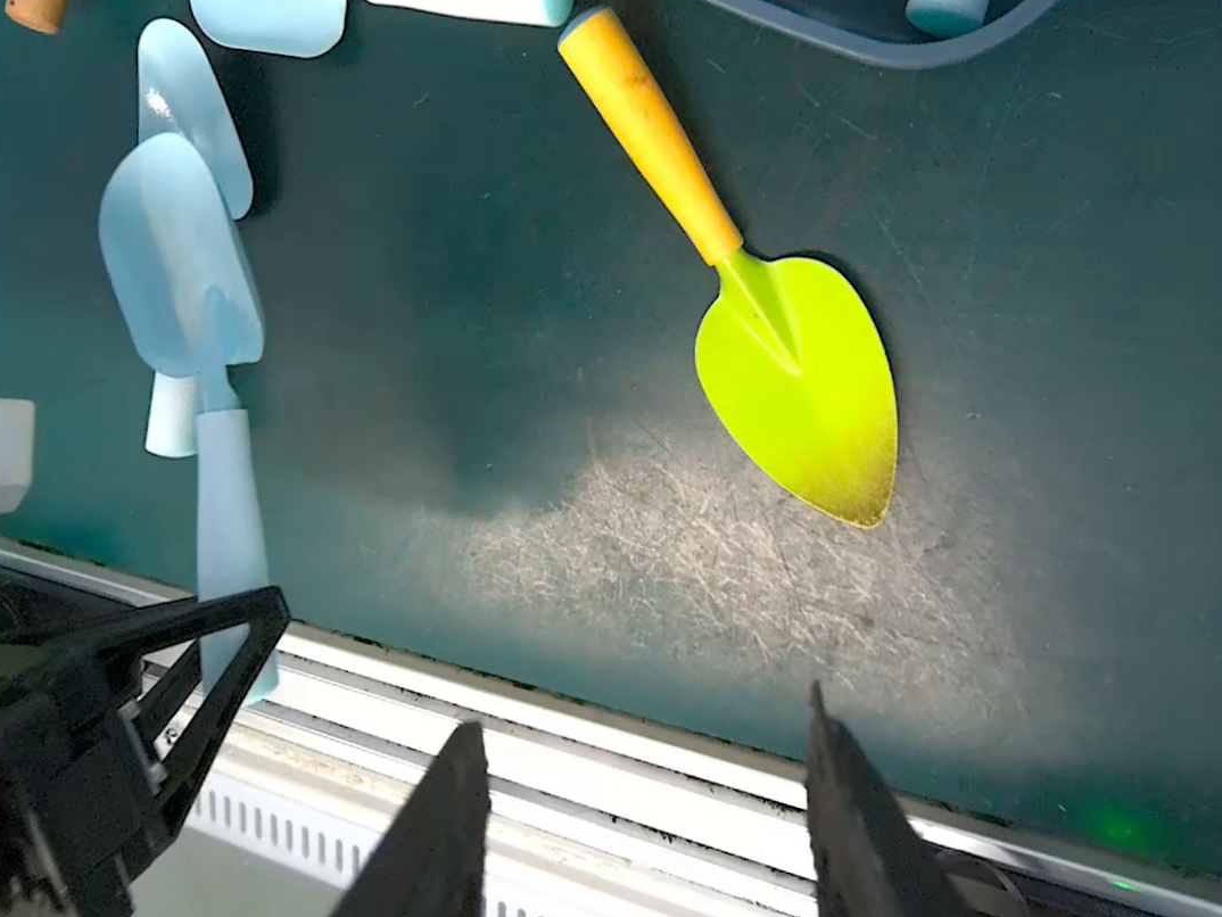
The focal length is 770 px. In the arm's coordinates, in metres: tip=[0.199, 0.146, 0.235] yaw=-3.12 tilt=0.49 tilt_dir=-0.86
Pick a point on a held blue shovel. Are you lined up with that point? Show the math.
Held blue shovel: pixel (182, 267)
Spot straight below the gripper: (824, 431)
Error right in the picture: about -0.262 m
Error up in the picture: about 0.059 m
Picture right, in the arm's axes = (cos(yaw), sin(yaw)) = (cos(-3.12), sin(-3.12)) = (-1.000, -0.022)
Picture up, in the arm's axes = (-sin(yaw), cos(yaw)) = (0.022, -1.000)
Move = error right * picture right + error up * picture up = -0.262 * (-1.000, -0.022) + 0.059 * (0.022, -1.000) = (0.263, -0.053) m
Target = tip + move = (0.199, 0.146) + (0.263, -0.053) = (0.462, 0.093) m
Length of the move = sqrt(0.263^2 + (-0.053)^2) = 0.268 m
Lined up (within 0.02 m)? 0.268 >= 0.02, so no
